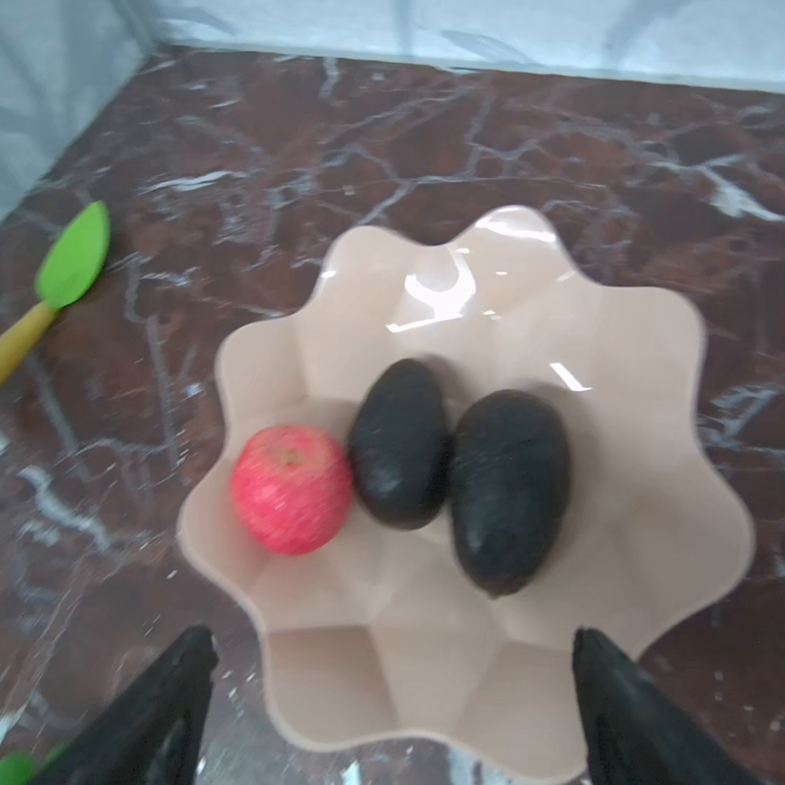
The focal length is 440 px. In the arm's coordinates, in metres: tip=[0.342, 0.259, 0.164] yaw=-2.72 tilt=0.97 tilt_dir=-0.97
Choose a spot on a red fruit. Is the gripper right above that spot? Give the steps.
Red fruit: pixel (291, 475)
Where the gripper would land: (453, 641)
Gap right in the picture: about -0.063 m
Gap up in the picture: about 0.063 m
Picture right, in the arm's axes = (cos(yaw), sin(yaw)) = (cos(-2.72), sin(-2.72)) = (-0.912, -0.409)
Picture up, in the arm's axes = (-sin(yaw), cos(yaw)) = (0.409, -0.912)
Move = gap right * picture right + gap up * picture up = -0.063 * (-0.912, -0.409) + 0.063 * (0.409, -0.912) = (0.083, -0.032) m
Target = tip + move = (0.342, 0.259) + (0.083, -0.032) = (0.425, 0.227) m
Distance to move = sqrt(0.083^2 + (-0.032)^2) = 0.089 m
Lined up (within 0.02 m)? 0.089 >= 0.02, so no
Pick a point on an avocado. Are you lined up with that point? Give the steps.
Avocado: pixel (509, 462)
Where the gripper would land: (453, 641)
Gap right in the picture: about 0.035 m
Gap up in the picture: about 0.065 m
Picture right, in the arm's axes = (cos(yaw), sin(yaw)) = (cos(-2.72), sin(-2.72)) = (-0.912, -0.409)
Picture up, in the arm's axes = (-sin(yaw), cos(yaw)) = (0.409, -0.912)
Move = gap right * picture right + gap up * picture up = 0.035 * (-0.912, -0.409) + 0.065 * (0.409, -0.912) = (-0.005, -0.074) m
Target = tip + move = (0.342, 0.259) + (-0.005, -0.074) = (0.337, 0.185) m
Distance to move = sqrt((-0.005)^2 + (-0.074)^2) = 0.074 m
Lined up (within 0.02 m)? 0.074 >= 0.02, so no
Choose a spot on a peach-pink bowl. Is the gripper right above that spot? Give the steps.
Peach-pink bowl: pixel (396, 652)
Where the gripper would land: (453, 641)
Gap right in the picture: about -0.026 m
Gap up in the picture: about -0.005 m
Picture right, in the arm's axes = (cos(yaw), sin(yaw)) = (cos(-2.72), sin(-2.72)) = (-0.912, -0.409)
Picture up, in the arm's axes = (-sin(yaw), cos(yaw)) = (0.409, -0.912)
Move = gap right * picture right + gap up * picture up = -0.026 * (-0.912, -0.409) + (-0.005) * (0.409, -0.912) = (0.022, 0.015) m
Target = tip + move = (0.342, 0.259) + (0.022, 0.015) = (0.364, 0.274) m
Distance to move = sqrt(0.022^2 + 0.015^2) = 0.027 m
Lined up (within 0.02 m)? 0.027 >= 0.02, so no
